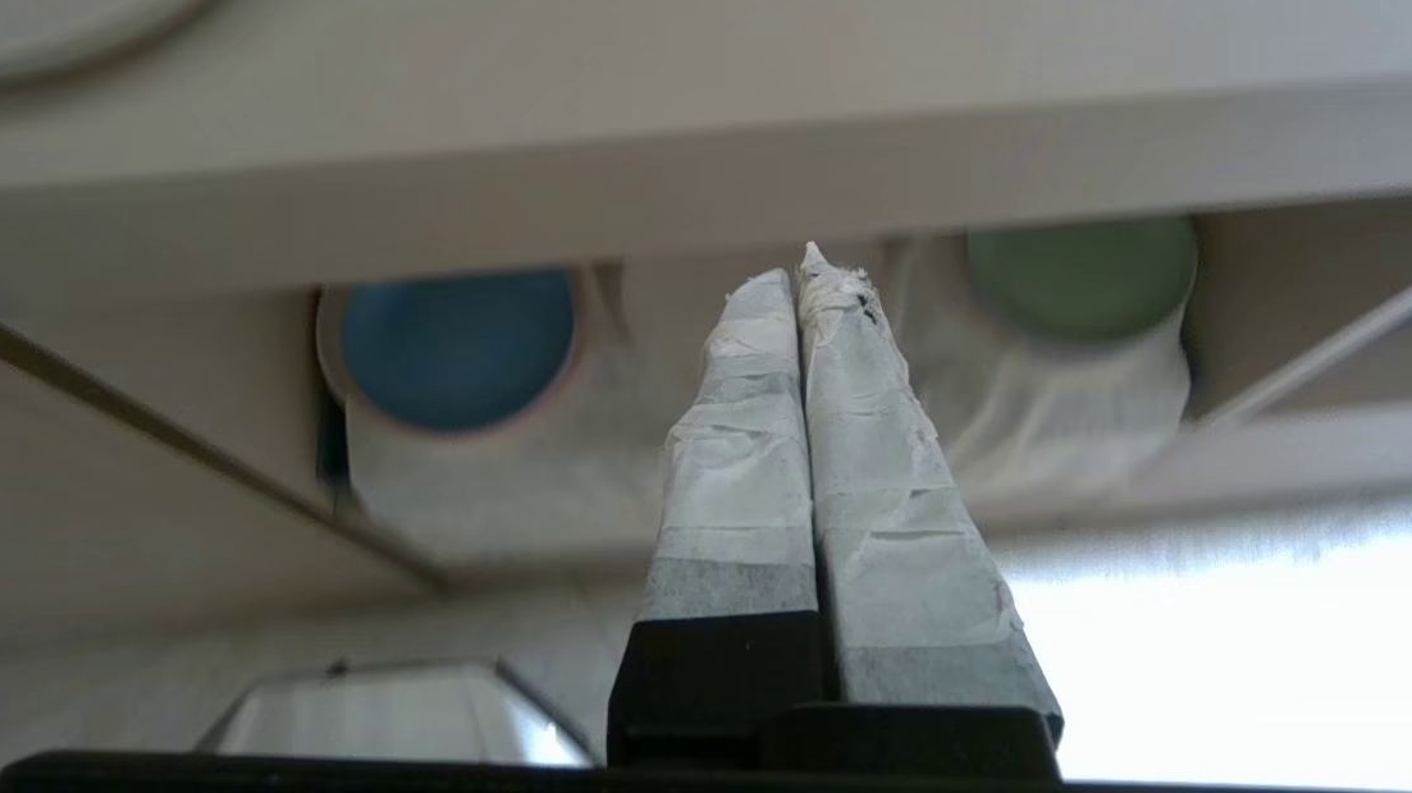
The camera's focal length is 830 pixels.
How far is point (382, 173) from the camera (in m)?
0.283
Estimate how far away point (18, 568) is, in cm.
68.2
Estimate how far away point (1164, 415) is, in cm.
70.6
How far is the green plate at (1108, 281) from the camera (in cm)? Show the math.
Actual span: about 17.5 cm
Edges: (978, 292), (1196, 275)
Span in pixels = sqrt((1196 - 978)^2 + (292 - 275)^2) = 219 px
Distance from the camera = focal length * actual span / span in pixels = 830 * 17.5 / 219 = 66.3 cm
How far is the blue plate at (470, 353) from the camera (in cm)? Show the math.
Actual span: about 18.1 cm
Edges: (345, 365), (571, 344)
Span in pixels = sqrt((571 - 345)^2 + (365 - 344)^2) = 227 px
Distance from the camera = focal length * actual span / span in pixels = 830 * 18.1 / 227 = 66.2 cm
